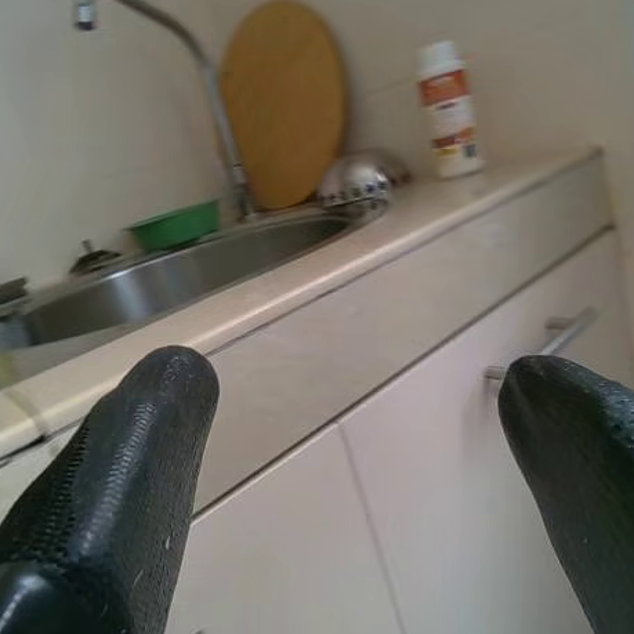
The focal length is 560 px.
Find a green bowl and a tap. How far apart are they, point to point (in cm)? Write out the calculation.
Green bowl: at (171, 224), depth ≈ 76.7 cm
Tap: at (210, 82), depth ≈ 83.3 cm
Offset in the image plane ≈ 22.7 cm
Depth offset = 83.3 - 76.7 = 6.6 cm
Straight-line distance = sqrt(offset in the image plane^2 + depth offset^2) = sqrt(22.7^2 + 6.6^2) = 23.6 cm
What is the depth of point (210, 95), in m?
0.84
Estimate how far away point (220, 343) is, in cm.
27.0
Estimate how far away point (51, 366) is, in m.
0.29
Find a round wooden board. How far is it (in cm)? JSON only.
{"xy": [287, 100], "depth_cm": 81.7}
